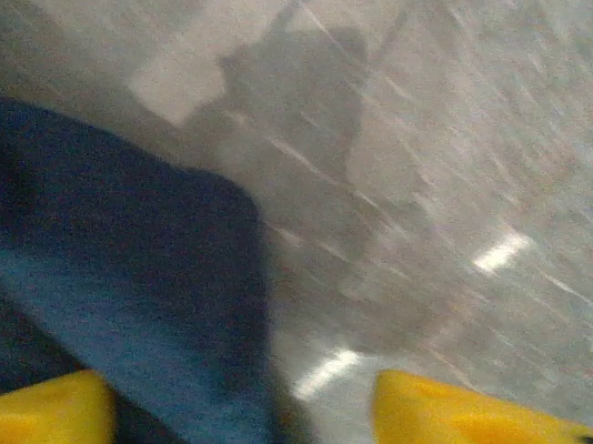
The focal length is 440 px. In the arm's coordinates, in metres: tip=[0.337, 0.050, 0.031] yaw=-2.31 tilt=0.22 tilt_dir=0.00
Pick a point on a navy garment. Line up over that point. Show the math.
Navy garment: pixel (50, 251)
Spot straight below the gripper: (245, 391)
Offset right in the picture ≈ -0.037 m
Offset up in the picture ≈ 0.032 m
Picture right, in the arm's axes = (cos(yaw), sin(yaw)) = (cos(-2.31), sin(-2.31)) = (-0.674, -0.739)
Picture up, in the arm's axes = (-sin(yaw), cos(yaw)) = (0.739, -0.674)
Move = offset right × picture right + offset up × picture up = -0.037 × (-0.674, -0.739) + 0.032 × (0.739, -0.674) = (0.049, 0.006) m
New position = tip + move = (0.337, 0.050) + (0.049, 0.006) = (0.386, 0.056) m
Distance to move = √(0.049² + 0.006²) = 0.049 m
Already lined up (within 0.02 m)? 0.049 ≥ 0.02, so no
